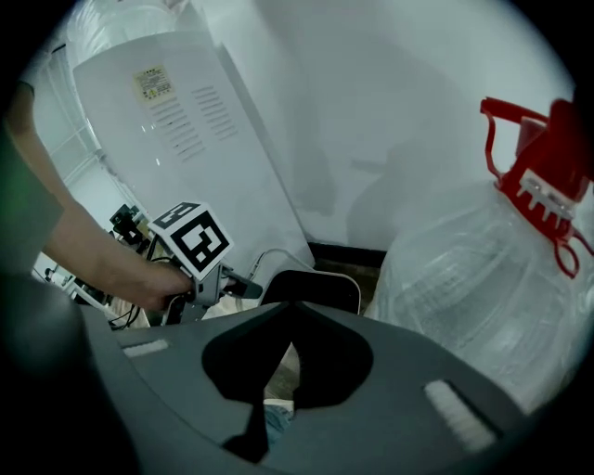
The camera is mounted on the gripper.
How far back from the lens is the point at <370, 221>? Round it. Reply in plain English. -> I'd say 34 cm.
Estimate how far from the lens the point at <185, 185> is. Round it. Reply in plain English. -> Roughly 19 cm from the viewpoint.
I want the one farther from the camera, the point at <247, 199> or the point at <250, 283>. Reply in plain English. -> Farther: the point at <247, 199>
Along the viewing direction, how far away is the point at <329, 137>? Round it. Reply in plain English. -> It's roughly 24 cm from the lens.
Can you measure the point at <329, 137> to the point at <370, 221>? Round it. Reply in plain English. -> Roughly 23 cm.
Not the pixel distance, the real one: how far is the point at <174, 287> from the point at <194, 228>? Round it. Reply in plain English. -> roughly 7 cm
